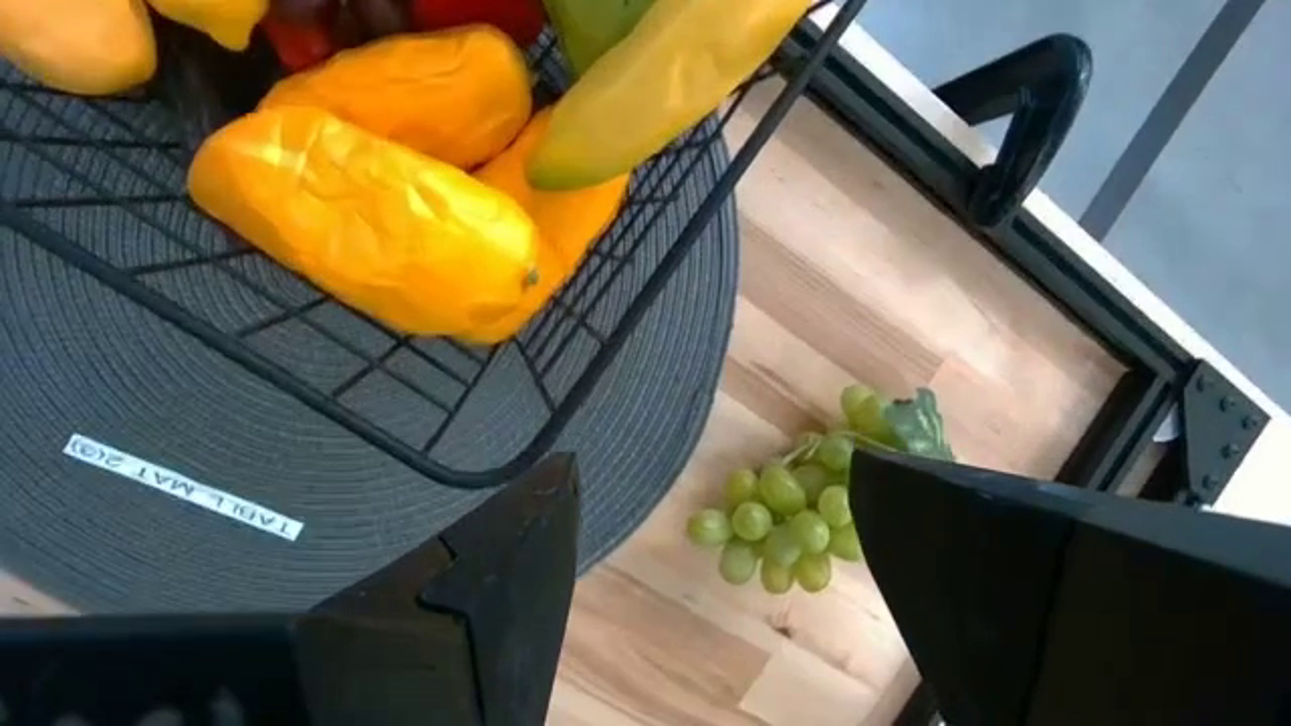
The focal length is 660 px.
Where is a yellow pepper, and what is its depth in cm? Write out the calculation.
Location: (374, 218)
Edge pixels: (212, 137), (520, 297)
Span in the image = √((520 - 212)² + (297 - 137)²) = 347 px
Physical span ≈ 10.7 cm
Distance from the camera = focal length · physical span / span in the image = 660 · 10.7 / 347 = 20.4 cm
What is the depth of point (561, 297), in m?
0.310
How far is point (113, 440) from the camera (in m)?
0.278
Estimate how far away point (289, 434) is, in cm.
29.2
